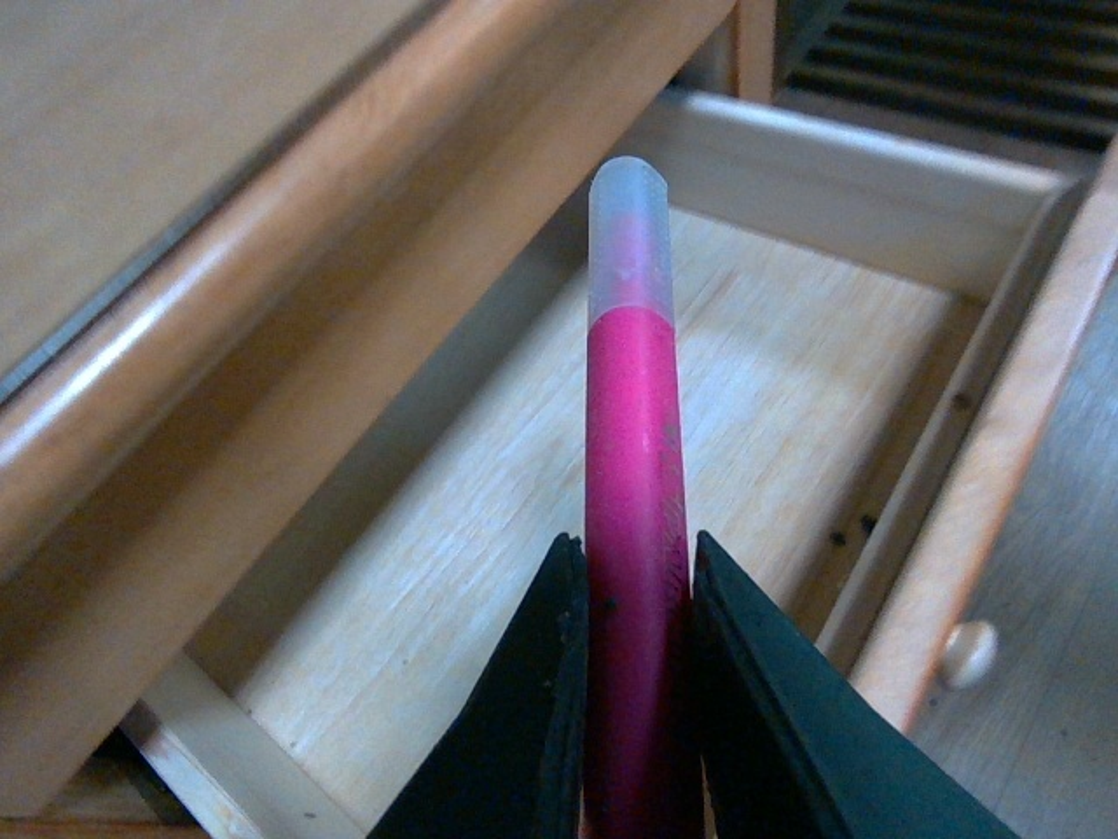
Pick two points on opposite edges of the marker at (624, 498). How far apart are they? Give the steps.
True size ≈ 1.4 cm
Endpoints: (586, 500), (684, 497)
Apparent size = √((684 - 586)² + (500 - 497)²) = 98 px
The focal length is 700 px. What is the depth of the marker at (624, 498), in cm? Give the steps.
Depth = focal length × true size / apparent size = 700 × 1.4 / 98 = 10.0 cm
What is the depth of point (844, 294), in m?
0.33
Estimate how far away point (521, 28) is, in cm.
17.6
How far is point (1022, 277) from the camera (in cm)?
23.8
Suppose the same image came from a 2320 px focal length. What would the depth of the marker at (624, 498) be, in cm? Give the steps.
Depth = focal length × true size / apparent size = 2320 × 1.4 / 98 = 33.1 cm
